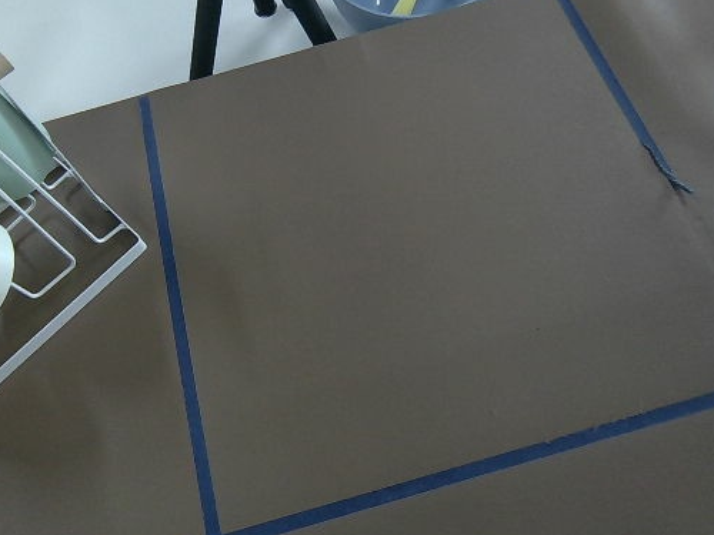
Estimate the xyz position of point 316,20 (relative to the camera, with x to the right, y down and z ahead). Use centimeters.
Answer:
(-3.9, -23.5, 63.0)

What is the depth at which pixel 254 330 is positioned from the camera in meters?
0.503

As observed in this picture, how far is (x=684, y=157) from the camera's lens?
535mm

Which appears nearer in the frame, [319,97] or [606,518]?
[606,518]

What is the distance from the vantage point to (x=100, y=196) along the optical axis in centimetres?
56.3

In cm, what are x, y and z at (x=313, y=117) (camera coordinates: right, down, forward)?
(-3.8, -13.1, 58.0)

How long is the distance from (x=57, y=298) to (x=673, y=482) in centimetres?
46.6

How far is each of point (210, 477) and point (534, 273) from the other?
0.914 ft

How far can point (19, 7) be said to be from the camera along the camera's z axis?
812 millimetres

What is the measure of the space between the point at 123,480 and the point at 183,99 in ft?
1.091

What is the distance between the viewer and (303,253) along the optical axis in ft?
1.729

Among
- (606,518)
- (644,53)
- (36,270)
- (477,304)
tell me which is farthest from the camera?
(644,53)

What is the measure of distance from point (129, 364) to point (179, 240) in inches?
4.25

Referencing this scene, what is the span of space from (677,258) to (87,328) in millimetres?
452

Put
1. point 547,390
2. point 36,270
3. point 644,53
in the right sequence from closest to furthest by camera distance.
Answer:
point 547,390
point 36,270
point 644,53

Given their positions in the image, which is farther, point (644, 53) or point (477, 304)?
point (644, 53)

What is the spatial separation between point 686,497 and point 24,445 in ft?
1.496

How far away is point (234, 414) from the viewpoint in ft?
1.565

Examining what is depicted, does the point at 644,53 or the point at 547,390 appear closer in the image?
the point at 547,390

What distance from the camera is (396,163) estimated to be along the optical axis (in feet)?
1.820

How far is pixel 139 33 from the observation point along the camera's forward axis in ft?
2.546

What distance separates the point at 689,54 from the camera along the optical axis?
57.5 centimetres

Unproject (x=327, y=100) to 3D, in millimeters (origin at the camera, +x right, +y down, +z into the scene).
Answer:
(-26, -148, 586)
